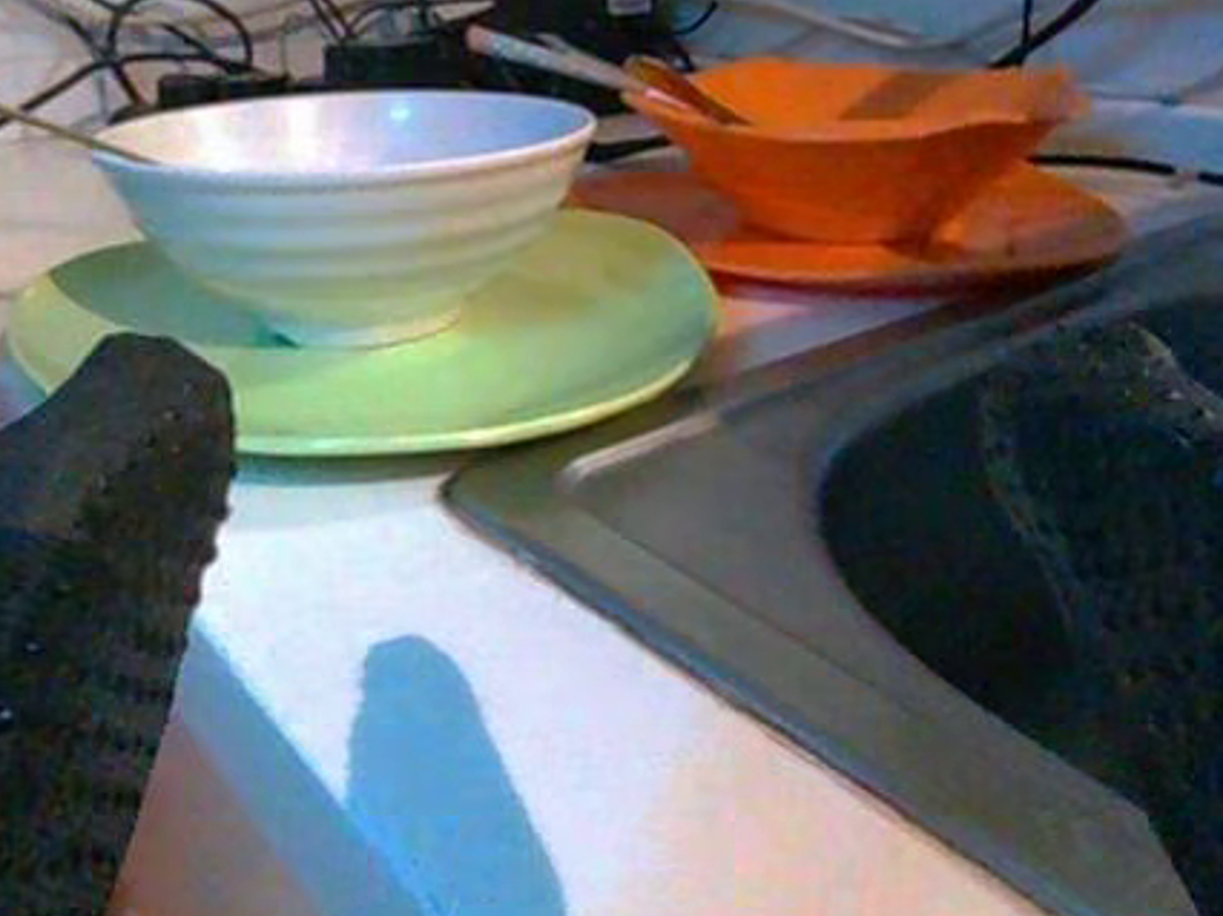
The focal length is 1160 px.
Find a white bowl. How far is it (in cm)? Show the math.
Pixel: (351, 216)
Edges: (136, 219), (549, 219)
Apparent size = 549 - 136 = 413 px
Real size ≈ 11.6 cm
Depth = focal length × real size / apparent size = 1160 × 11.6 / 413 = 32.6 cm
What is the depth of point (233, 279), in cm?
32.7
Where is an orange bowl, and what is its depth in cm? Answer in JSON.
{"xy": [848, 182], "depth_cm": 42.7}
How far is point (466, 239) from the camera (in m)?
0.32
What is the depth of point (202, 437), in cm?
9.0
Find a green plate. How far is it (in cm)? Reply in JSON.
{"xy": [598, 317], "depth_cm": 36.1}
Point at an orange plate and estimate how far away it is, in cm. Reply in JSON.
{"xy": [1032, 222], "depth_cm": 46.0}
